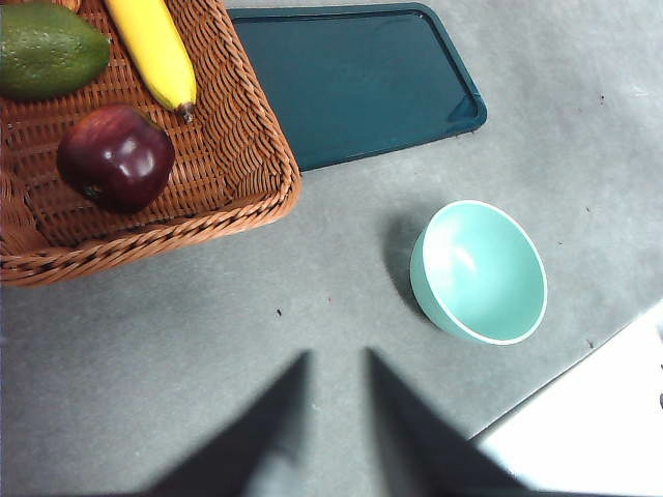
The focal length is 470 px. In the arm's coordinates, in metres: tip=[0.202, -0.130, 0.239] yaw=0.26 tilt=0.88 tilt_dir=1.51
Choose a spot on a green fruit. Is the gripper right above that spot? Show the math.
Green fruit: at (47, 50)
Spot straight below the gripper: (221, 435)
Offset right in the picture ~ -0.139 m
Offset up in the picture ~ 0.211 m
Picture right, in the arm's axes = (cos(yaw), sin(yaw)) = (cos(0.26), sin(0.26)) = (0.966, 0.257)
Picture up, in the arm's axes = (-sin(yaw), cos(yaw)) = (-0.257, 0.966)
Move = offset right * picture right + offset up * picture up = -0.139 * (0.966, 0.257) + 0.211 * (-0.257, 0.966) = (-0.189, 0.168) m
New position = tip + move = (0.202, -0.130) + (-0.189, 0.168) = (0.013, 0.038) m
Length of the move = sqrt((-0.189)**2 + 0.168**2) = 0.253 m
Lined up (within 0.02 m)? 0.253 >= 0.02, so no
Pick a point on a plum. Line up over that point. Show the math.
Plum: at (117, 157)
Spot straight below the gripper: (221, 435)
Offset right in the picture ~ -0.086 m
Offset up in the picture ~ 0.142 m
Picture right, in the arm's axes = (cos(yaw), sin(yaw)) = (cos(0.26), sin(0.26)) = (0.966, 0.257)
Picture up, in the arm's axes = (-sin(yaw), cos(yaw)) = (-0.257, 0.966)
Move = offset right * picture right + offset up * picture up = -0.086 * (0.966, 0.257) + 0.142 * (-0.257, 0.966) = (-0.120, 0.115) m
New position = tip + move = (0.202, -0.130) + (-0.120, 0.115) = (0.082, -0.015) m
Length of the move = sqrt((-0.120)**2 + 0.115**2) = 0.166 m
Lined up already (within 0.02 m)? 0.166 >= 0.02, so no
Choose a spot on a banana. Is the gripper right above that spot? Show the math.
Banana: at (156, 47)
Spot straight below the gripper: (221, 435)
Offset right in the picture ~ -0.081 m
Offset up in the picture ~ 0.245 m
Picture right, in the arm's axes = (cos(yaw), sin(yaw)) = (cos(0.26), sin(0.26)) = (0.966, 0.257)
Picture up, in the arm's axes = (-sin(yaw), cos(yaw)) = (-0.257, 0.966)
Move = offset right * picture right + offset up * picture up = -0.081 * (0.966, 0.257) + 0.245 * (-0.257, 0.966) = (-0.141, 0.216) m
New position = tip + move = (0.202, -0.130) + (-0.141, 0.216) = (0.061, 0.086) m
Length of the move = sqrt((-0.141)**2 + 0.216**2) = 0.258 m
Lined up (within 0.02 m)? 0.258 >= 0.02, so no
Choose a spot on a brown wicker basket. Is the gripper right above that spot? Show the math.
Brown wicker basket: at (240, 176)
Spot straight below the gripper: (221, 435)
Offset right in the picture ~ -0.011 m, after correcting for the viewing angle (in raw pixels, the point is right of the landing spot)
Offset up in the picture ~ 0.177 m
Picture right, in the arm's axes = (cos(yaw), sin(yaw)) = (cos(0.26), sin(0.26)) = (0.966, 0.257)
Picture up, in the arm's axes = (-sin(yaw), cos(yaw)) = (-0.257, 0.966)
Move = offset right * picture right + offset up * picture up = -0.011 * (0.966, 0.257) + 0.177 * (-0.257, 0.966) = (-0.056, 0.168) m
New position = tip + move = (0.202, -0.130) + (-0.056, 0.168) = (0.146, 0.038) m
Length of the move = sqrt((-0.056)**2 + 0.168**2) = 0.177 m
Lined up (within 0.02 m)? 0.177 >= 0.02, so no
